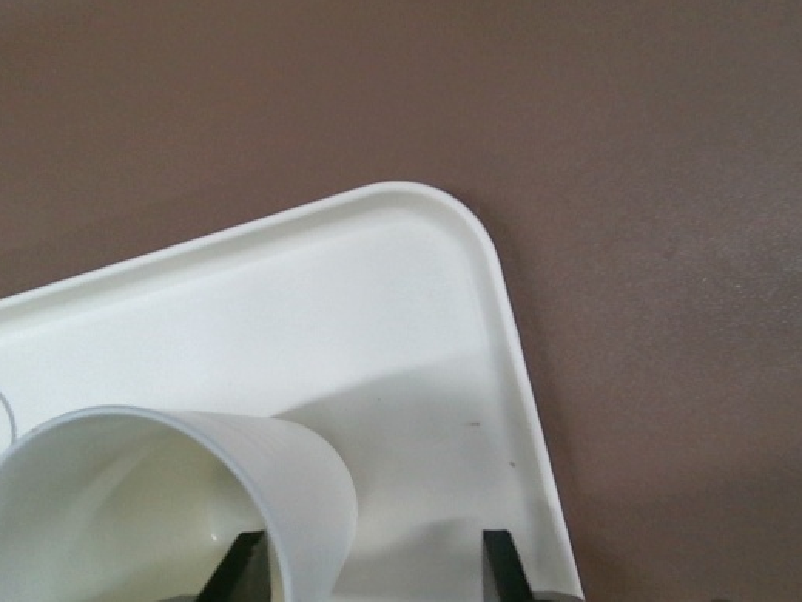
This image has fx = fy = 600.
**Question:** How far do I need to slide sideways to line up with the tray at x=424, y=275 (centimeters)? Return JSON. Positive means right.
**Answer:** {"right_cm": 1.5}

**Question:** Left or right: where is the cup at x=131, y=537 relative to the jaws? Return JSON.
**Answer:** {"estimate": "left"}

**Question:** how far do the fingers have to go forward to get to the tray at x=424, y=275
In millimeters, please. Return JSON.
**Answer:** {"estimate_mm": 37}

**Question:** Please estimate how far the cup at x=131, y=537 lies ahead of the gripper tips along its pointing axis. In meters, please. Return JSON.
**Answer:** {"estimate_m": 0.008}

